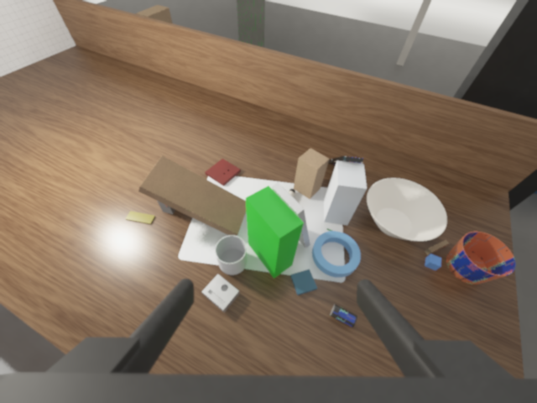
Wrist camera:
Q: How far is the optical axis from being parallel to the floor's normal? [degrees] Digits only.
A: 37
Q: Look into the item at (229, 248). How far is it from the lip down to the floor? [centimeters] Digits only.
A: 6
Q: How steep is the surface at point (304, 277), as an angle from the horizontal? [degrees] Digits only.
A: 0
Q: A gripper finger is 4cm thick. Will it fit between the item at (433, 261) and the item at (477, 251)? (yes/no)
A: No
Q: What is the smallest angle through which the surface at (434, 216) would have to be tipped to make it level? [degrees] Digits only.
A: 57
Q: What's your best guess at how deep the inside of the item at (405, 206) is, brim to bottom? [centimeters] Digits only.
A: 7
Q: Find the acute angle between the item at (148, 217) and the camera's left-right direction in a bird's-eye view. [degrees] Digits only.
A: 11
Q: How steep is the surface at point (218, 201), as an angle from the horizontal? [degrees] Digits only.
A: 28
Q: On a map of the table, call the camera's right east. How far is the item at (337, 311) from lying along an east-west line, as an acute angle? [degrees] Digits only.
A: 27
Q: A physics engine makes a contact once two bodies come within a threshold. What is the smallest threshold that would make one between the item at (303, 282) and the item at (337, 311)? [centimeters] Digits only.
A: 5
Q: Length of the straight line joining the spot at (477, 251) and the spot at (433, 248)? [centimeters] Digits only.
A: 11
